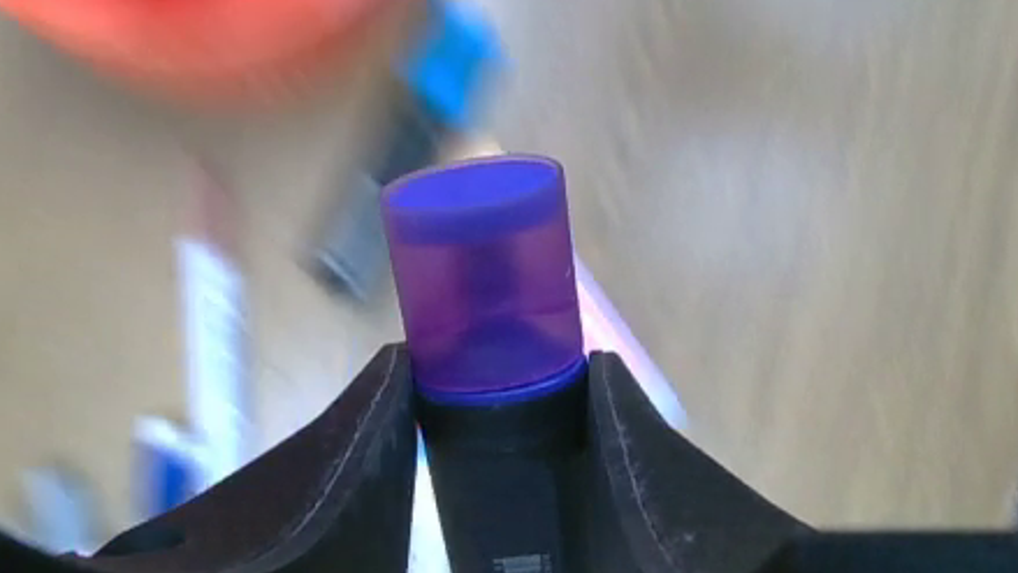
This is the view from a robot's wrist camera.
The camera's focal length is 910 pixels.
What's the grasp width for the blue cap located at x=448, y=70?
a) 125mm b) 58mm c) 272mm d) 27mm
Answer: d) 27mm
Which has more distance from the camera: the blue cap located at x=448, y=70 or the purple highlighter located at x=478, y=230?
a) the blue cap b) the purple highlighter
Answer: a) the blue cap
